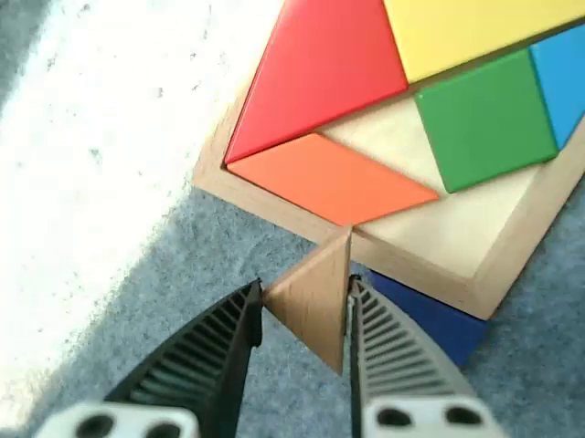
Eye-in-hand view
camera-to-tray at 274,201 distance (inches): 6.0
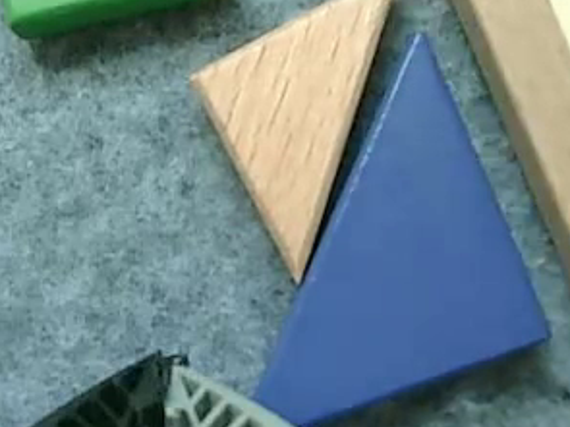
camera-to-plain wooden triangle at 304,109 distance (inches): 4.9
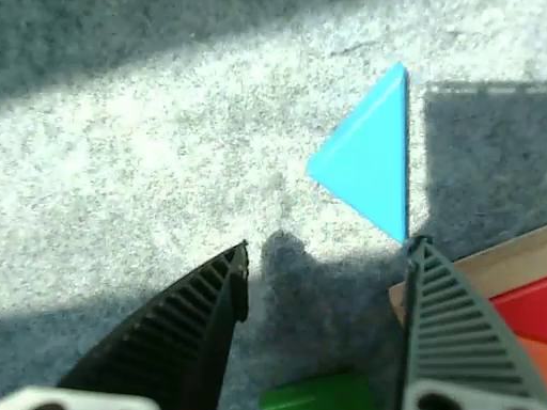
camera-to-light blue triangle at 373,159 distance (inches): 4.9
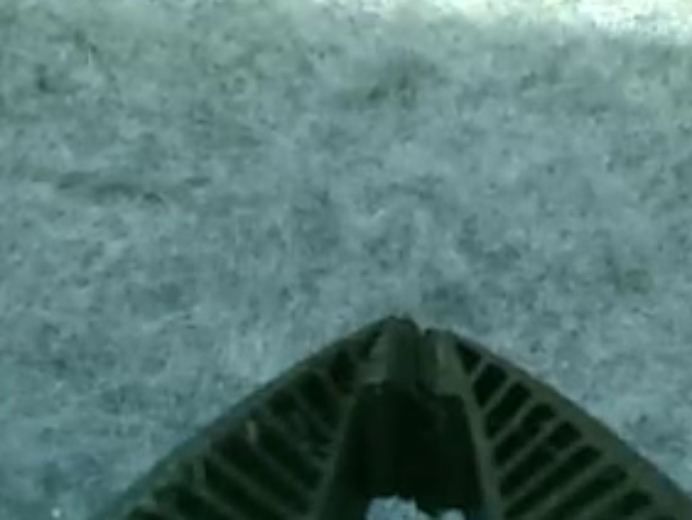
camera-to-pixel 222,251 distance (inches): 6.9
